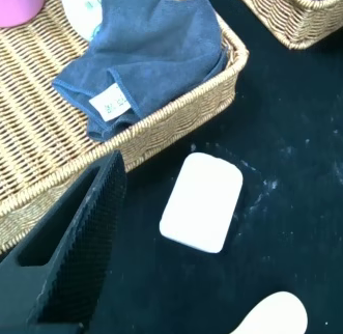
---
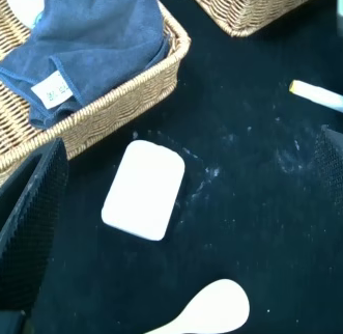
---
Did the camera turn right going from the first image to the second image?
Yes.
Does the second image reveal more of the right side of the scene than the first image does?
Yes.
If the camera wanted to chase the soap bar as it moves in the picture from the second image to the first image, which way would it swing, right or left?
Right.
